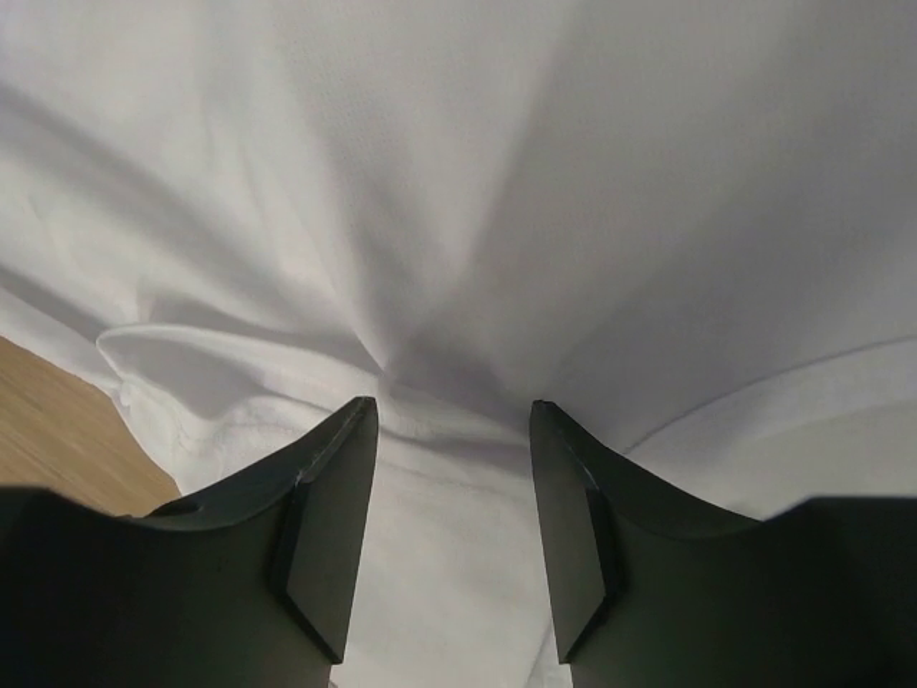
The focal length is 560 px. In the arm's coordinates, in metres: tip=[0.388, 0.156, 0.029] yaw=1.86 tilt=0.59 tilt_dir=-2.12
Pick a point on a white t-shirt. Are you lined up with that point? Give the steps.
White t-shirt: pixel (632, 214)
Spot straight below the gripper: (473, 385)
Error right in the image: about 0.038 m
Error up in the image: about 0.053 m
Image right, in the arm's axes = (cos(yaw), sin(yaw)) = (cos(1.86), sin(1.86)) = (-0.285, 0.958)
Image up, in the arm's axes = (-sin(yaw), cos(yaw)) = (-0.958, -0.285)
Move = error right * image right + error up * image up = 0.038 * (-0.285, 0.958) + 0.053 * (-0.958, -0.285) = (-0.062, 0.021) m
New position = tip + move = (0.388, 0.156) + (-0.062, 0.021) = (0.326, 0.177) m
Distance to move = sqrt((-0.062)^2 + 0.021^2) = 0.065 m
Lined up (within 0.02 m)? 0.065 >= 0.02, so no
